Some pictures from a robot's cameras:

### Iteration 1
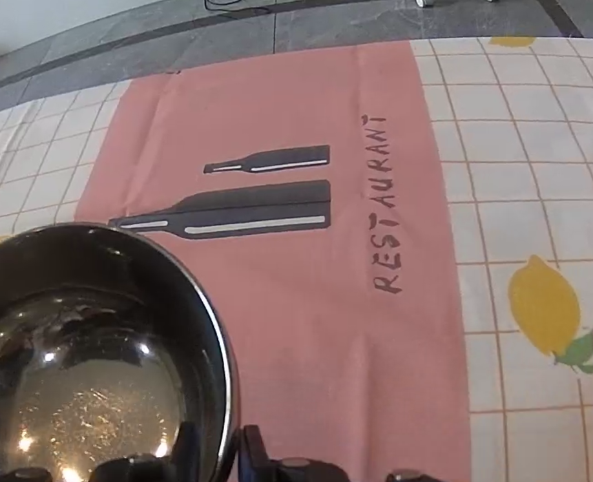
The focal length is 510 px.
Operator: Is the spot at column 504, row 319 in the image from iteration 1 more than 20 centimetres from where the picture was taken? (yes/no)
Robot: yes

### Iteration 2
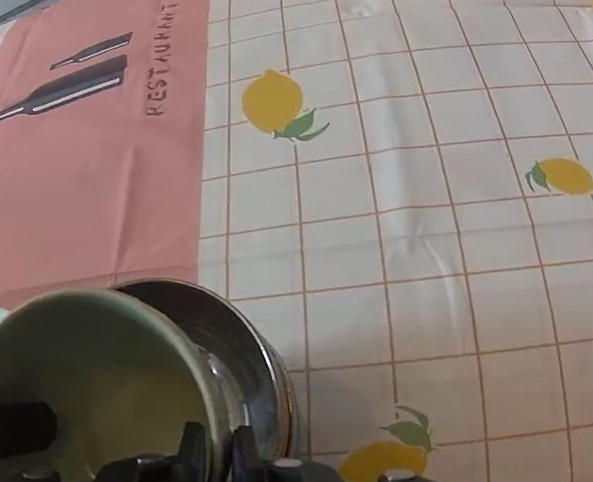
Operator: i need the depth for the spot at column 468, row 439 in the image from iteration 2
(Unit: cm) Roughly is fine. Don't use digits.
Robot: twenty-six centimetres
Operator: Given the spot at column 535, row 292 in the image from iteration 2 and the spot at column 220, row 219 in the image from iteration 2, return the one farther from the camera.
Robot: the spot at column 220, row 219 in the image from iteration 2
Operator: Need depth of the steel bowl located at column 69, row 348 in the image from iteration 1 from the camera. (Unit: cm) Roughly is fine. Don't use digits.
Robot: seventeen centimetres
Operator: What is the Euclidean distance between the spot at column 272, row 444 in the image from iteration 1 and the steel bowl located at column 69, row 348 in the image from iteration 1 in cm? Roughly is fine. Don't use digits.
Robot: fifteen centimetres
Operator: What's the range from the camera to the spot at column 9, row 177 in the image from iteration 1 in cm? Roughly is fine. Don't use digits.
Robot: forty-seven centimetres
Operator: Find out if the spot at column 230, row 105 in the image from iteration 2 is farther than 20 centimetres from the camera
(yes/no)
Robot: yes
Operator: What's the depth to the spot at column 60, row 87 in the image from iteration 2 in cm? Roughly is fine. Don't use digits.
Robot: forty-seven centimetres
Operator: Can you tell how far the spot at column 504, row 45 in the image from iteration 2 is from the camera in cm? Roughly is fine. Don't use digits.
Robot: thirty-eight centimetres
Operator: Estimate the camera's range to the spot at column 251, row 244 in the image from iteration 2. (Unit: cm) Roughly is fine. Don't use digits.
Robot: thirty-four centimetres
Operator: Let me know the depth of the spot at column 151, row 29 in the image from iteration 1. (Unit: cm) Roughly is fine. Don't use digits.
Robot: one hundred forty-four centimetres
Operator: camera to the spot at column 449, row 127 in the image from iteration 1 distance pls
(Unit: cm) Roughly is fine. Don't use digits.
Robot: thirty-nine centimetres
